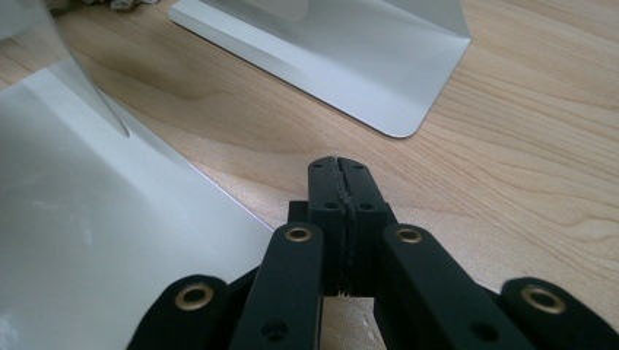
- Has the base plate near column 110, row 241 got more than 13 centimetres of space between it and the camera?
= no
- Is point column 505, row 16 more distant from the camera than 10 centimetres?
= yes
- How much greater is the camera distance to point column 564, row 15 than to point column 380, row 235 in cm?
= 11.5
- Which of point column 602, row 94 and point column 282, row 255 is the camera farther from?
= point column 602, row 94
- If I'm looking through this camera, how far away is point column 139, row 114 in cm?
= 12.9
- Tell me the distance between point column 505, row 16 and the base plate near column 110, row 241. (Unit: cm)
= 22.5
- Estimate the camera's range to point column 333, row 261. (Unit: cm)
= 7.6
